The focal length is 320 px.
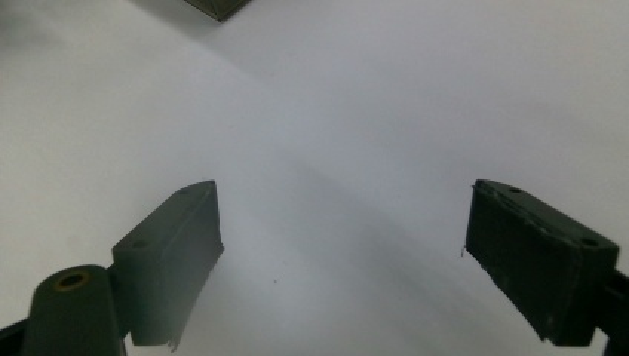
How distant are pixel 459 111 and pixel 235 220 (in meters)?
0.13

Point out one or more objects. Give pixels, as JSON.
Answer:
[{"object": "box", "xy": [218, 6]}]

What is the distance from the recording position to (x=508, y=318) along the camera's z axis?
13.2cm

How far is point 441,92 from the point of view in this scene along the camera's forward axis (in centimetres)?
18.0

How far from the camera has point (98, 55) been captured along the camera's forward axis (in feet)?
0.72

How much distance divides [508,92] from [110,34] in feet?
0.86

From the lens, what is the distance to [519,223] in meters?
0.08

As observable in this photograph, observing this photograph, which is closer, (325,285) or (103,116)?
(325,285)

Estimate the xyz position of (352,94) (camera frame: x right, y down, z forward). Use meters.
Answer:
(0.022, -0.048, 0.185)

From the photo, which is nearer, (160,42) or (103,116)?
(103,116)

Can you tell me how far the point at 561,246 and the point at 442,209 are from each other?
87 mm

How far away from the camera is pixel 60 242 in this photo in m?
0.17

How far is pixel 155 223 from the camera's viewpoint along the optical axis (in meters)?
0.07

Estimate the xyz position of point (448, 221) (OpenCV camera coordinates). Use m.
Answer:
(0.063, 0.021, 0.150)

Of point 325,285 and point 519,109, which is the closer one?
point 325,285

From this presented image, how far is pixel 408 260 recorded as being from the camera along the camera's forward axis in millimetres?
145

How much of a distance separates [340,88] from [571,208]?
0.425 feet

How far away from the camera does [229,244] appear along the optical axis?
0.16 meters
